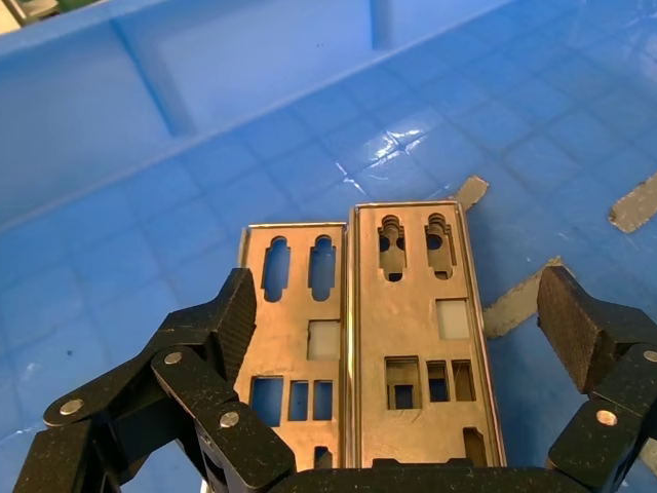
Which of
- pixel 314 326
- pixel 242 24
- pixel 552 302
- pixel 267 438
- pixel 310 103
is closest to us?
pixel 267 438

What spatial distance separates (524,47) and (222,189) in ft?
0.692

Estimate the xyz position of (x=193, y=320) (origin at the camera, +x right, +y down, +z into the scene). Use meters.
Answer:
(-0.037, 0.021, 0.127)

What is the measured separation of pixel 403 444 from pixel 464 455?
0.065ft

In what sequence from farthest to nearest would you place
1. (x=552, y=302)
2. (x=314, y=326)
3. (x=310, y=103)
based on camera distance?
(x=310, y=103) → (x=314, y=326) → (x=552, y=302)

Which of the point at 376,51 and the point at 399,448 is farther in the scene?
the point at 376,51

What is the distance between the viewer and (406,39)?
285 mm

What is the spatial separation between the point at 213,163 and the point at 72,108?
6.8 centimetres

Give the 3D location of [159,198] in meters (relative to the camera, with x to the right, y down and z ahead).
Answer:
(-0.087, -0.025, 0.240)

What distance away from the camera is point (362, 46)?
10.72 inches

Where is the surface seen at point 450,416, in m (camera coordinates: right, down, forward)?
(0.041, 0.058, 0.148)

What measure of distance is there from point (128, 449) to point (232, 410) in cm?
3.2

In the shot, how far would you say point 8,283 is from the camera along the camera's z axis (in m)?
0.221

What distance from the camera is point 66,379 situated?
19.0 cm

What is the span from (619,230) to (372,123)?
139 mm

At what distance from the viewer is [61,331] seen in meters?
0.203

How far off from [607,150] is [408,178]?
107 millimetres

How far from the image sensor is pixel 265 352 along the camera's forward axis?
180 mm

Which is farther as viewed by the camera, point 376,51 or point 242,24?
point 376,51

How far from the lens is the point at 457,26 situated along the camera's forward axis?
298 mm

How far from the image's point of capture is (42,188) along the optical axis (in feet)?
0.776

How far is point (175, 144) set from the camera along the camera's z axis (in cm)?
25.5

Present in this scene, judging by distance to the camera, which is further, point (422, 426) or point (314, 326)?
point (314, 326)
